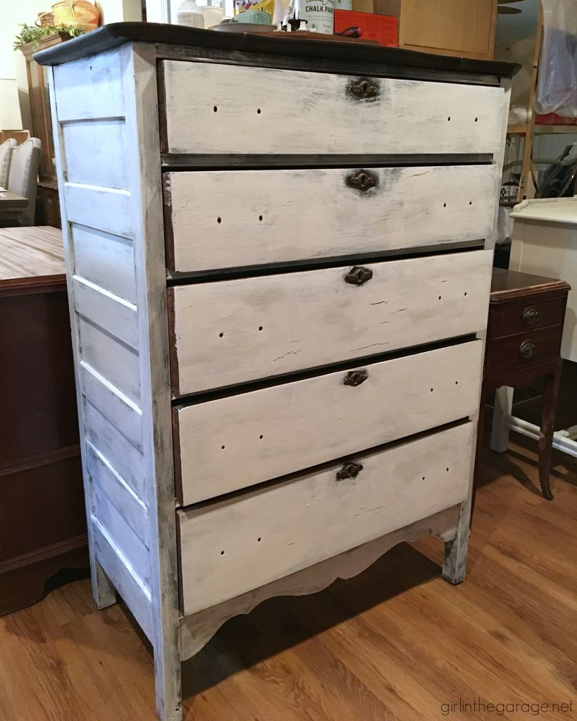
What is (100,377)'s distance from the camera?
4.05 ft

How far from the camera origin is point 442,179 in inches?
48.6

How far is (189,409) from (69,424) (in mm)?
533

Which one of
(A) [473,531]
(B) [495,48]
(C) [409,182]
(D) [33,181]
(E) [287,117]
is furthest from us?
(D) [33,181]

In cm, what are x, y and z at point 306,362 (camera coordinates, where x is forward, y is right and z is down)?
(114, 3, 0)

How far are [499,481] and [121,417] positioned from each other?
1.35 meters

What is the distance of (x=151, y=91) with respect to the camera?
2.91 ft

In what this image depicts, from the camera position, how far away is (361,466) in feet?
4.23

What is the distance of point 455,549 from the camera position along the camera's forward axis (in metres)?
1.56

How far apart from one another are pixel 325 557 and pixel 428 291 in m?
0.56

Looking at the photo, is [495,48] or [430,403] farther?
[495,48]

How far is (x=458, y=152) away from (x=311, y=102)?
0.36m

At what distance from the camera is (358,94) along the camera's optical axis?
108 centimetres

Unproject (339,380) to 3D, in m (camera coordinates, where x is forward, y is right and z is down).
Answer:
(1.20, 0.09, 0.04)

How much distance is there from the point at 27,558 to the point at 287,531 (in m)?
0.63

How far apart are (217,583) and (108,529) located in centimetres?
32

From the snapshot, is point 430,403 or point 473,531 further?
point 473,531

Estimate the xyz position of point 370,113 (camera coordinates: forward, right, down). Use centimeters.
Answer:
(111, 14, -42)

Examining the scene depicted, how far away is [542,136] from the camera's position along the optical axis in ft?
8.26

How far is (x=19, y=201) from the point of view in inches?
111

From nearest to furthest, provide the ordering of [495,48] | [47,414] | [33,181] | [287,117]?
[287,117], [47,414], [495,48], [33,181]

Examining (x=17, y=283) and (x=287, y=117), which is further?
(x=17, y=283)

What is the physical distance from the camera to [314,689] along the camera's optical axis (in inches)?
50.2
